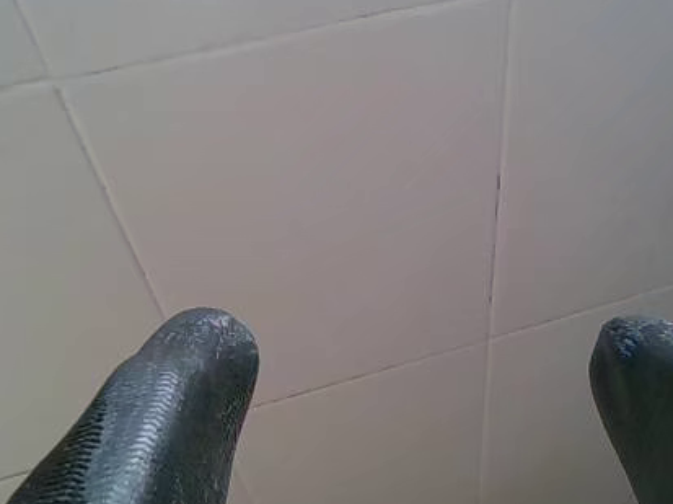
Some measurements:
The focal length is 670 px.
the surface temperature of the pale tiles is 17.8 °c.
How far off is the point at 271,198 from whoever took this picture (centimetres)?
32.4
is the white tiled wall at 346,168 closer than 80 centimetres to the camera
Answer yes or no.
Yes.
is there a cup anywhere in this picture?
no, there's no cup in view.
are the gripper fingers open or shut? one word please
open
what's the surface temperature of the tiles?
the tiles are at 17.8 °c.
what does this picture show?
it shows a plain surface of pale tiles with thin grout lines, with two dark, ridged gripper fingers poking in at the bottom.
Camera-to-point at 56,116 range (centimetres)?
27.2
